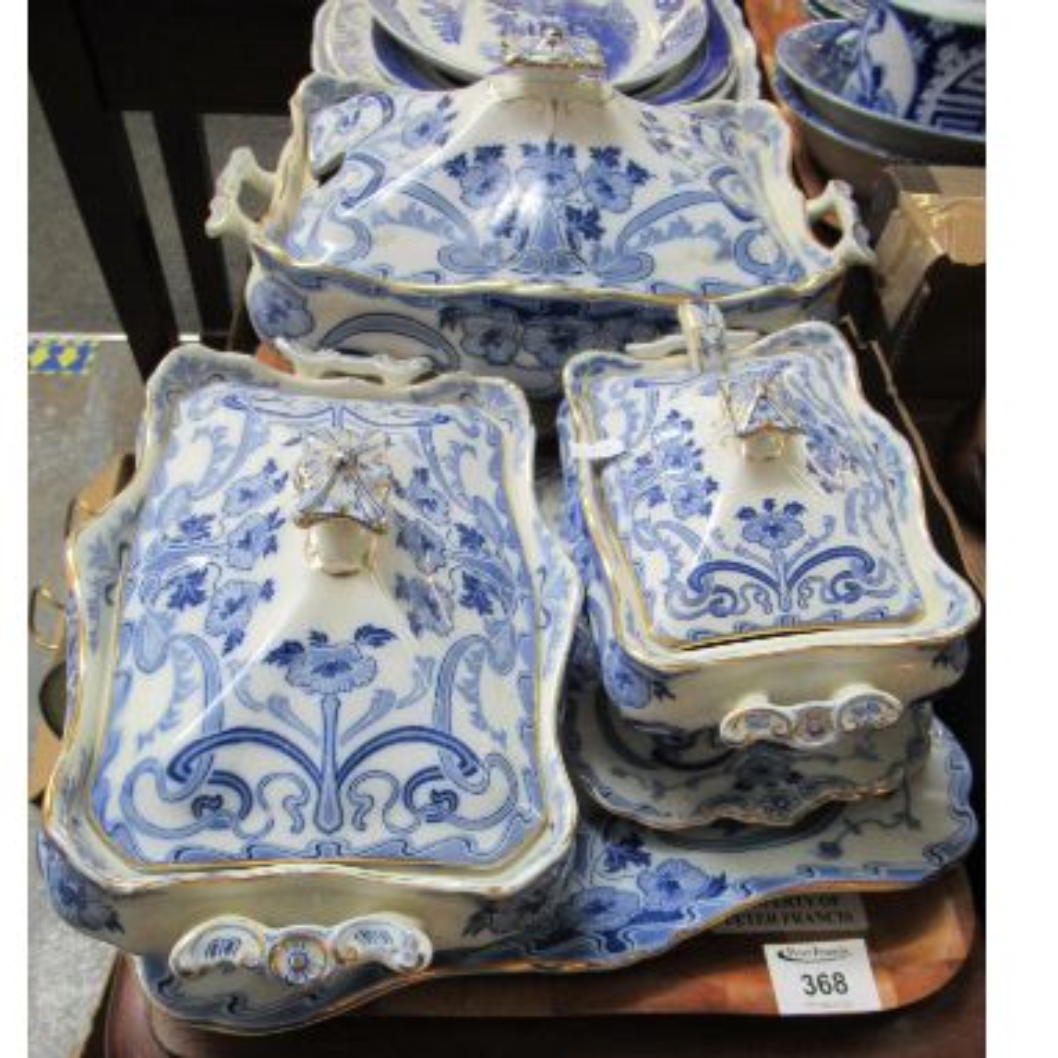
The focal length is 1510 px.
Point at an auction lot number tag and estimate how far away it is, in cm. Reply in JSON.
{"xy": [823, 976], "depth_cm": 69.1}
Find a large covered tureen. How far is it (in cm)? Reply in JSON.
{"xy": [524, 217], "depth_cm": 79.5}
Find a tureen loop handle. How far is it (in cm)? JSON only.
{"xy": [303, 948], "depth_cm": 56.3}
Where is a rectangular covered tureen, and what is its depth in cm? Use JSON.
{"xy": [311, 674], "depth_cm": 62.2}
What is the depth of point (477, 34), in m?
1.00
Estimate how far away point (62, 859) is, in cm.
58.3
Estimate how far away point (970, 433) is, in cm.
84.7
